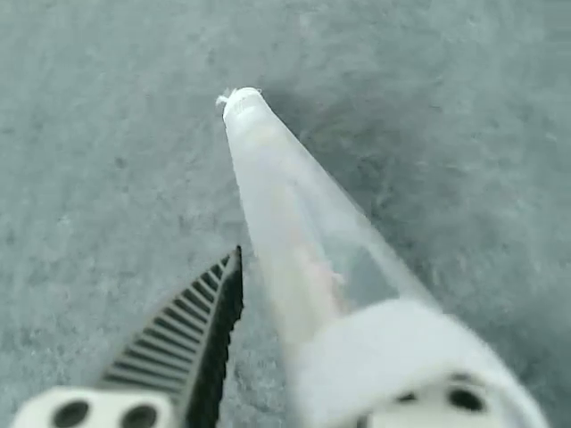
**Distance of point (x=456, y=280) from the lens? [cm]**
The estimated depth of point (x=456, y=280) from the camera is 28.3 cm.

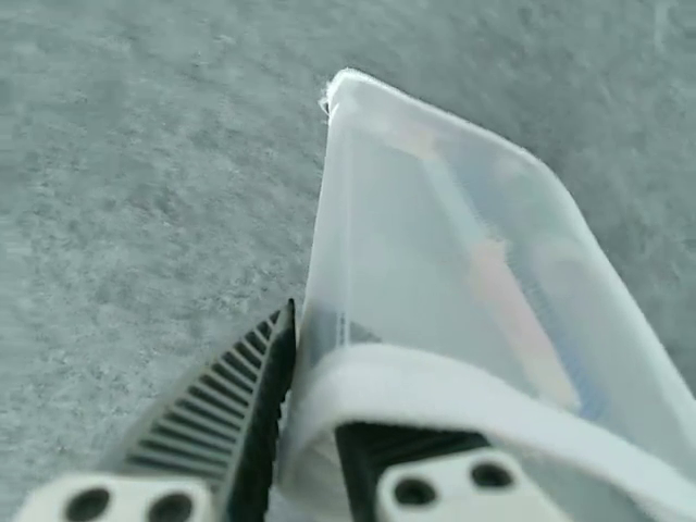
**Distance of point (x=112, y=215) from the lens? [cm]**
The estimated depth of point (x=112, y=215) from the camera is 26.0 cm.

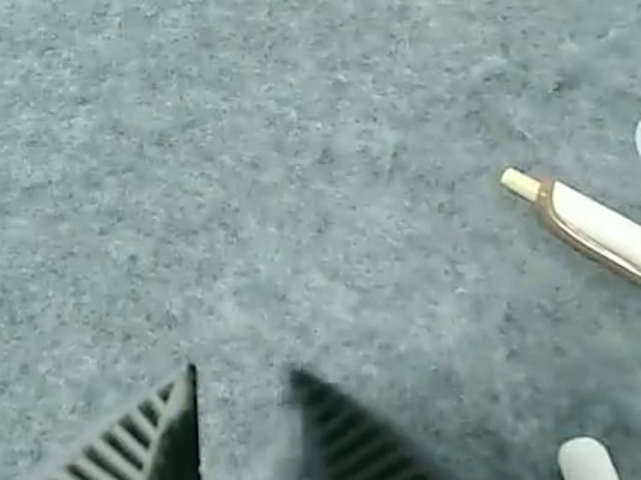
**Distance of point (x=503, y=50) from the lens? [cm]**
The estimated depth of point (x=503, y=50) from the camera is 27.4 cm.

